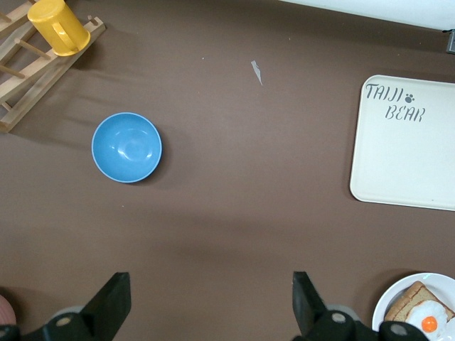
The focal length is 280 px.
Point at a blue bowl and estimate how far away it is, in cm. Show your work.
Location: (126, 148)
Edge pixels: (126, 112), (126, 182)
Apparent span = 182 − 112 = 70 px
Physical span ≈ 13.4 cm
Distance from the camera = focal length × physical span ÷ apparent span = 280 × 13.4 ÷ 70 = 53.6 cm
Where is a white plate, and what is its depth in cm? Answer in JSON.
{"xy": [439, 284], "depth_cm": 56.0}
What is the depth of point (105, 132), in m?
0.532
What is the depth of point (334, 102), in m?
0.575
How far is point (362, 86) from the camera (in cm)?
57.2
